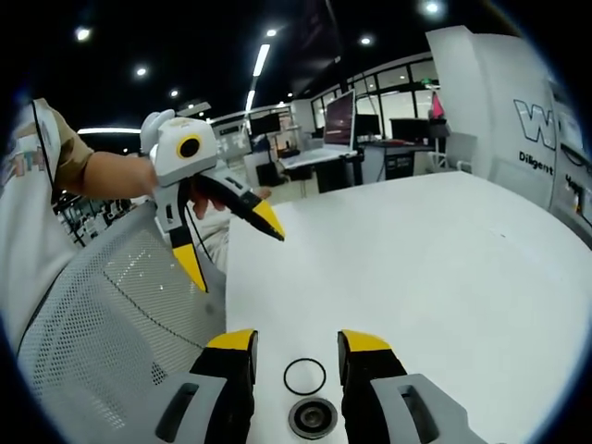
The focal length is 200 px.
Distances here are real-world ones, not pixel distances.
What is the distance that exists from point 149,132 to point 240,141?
14.779 ft

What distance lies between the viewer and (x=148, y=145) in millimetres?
150

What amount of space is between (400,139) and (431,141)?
81.7cm

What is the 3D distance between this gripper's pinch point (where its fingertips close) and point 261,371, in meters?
0.108

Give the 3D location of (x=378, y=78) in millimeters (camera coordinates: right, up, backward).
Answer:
(1517, 2965, -2573)

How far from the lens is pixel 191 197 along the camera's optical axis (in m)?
0.235

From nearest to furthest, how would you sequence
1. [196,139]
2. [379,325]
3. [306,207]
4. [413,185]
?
[196,139]
[379,325]
[306,207]
[413,185]

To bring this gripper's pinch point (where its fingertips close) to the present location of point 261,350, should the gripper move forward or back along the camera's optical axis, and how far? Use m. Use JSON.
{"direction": "forward", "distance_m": 0.072}

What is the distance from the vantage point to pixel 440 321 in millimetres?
178

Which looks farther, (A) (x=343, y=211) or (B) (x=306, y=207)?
(B) (x=306, y=207)

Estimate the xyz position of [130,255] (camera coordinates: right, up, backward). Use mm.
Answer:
(-252, -31, -213)

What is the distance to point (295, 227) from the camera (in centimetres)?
44.9

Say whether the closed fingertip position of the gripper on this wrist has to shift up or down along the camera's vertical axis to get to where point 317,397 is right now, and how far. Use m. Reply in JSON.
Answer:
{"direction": "down", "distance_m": 0.094}

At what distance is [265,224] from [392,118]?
3389 millimetres

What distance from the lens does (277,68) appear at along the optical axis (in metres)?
2.598

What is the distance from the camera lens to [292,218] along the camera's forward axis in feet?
1.607

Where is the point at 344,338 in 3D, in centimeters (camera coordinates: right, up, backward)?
(2.4, -5.4, -9.1)

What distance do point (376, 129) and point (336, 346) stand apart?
2.645m

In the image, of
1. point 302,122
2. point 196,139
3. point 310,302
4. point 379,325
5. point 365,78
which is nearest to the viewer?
point 196,139

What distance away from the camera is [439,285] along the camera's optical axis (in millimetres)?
226

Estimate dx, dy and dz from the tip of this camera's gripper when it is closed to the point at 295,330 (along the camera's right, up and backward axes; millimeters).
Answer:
(-8, -54, -91)

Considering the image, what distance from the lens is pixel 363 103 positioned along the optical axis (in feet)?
10.529

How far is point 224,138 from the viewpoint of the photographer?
3.923 metres

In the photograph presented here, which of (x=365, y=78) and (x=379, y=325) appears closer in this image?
(x=379, y=325)

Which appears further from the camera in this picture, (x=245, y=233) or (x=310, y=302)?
(x=245, y=233)

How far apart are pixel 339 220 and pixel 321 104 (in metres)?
4.734

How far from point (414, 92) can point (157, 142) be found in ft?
11.723
